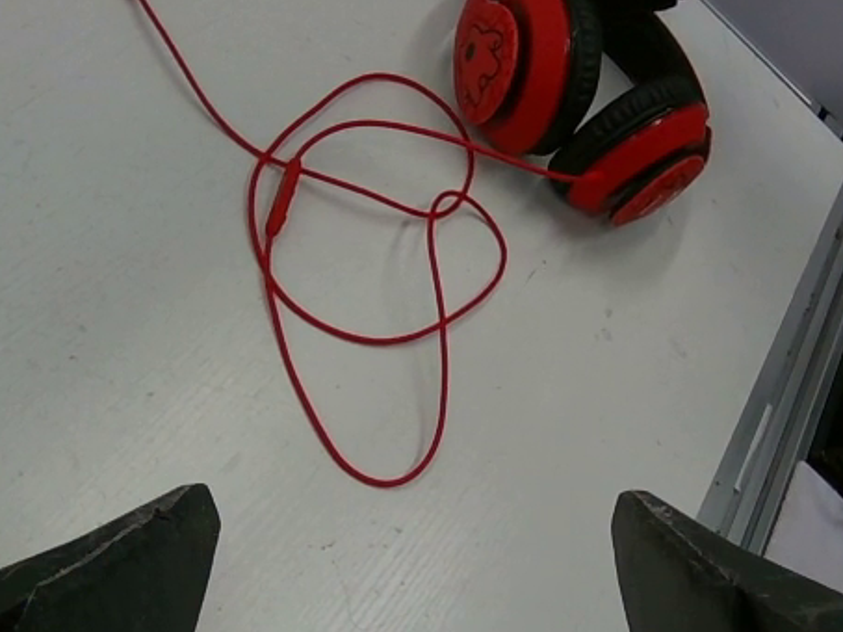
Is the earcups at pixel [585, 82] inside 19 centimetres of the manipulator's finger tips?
no

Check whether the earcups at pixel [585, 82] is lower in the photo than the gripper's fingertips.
no

